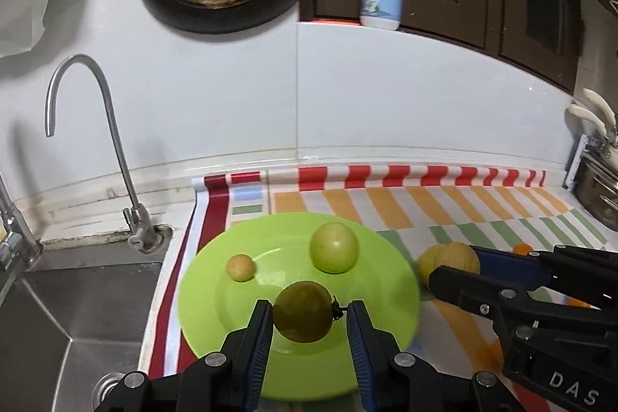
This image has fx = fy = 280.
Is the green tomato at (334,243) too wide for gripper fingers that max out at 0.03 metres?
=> yes
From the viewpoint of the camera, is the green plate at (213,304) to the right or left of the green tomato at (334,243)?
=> left
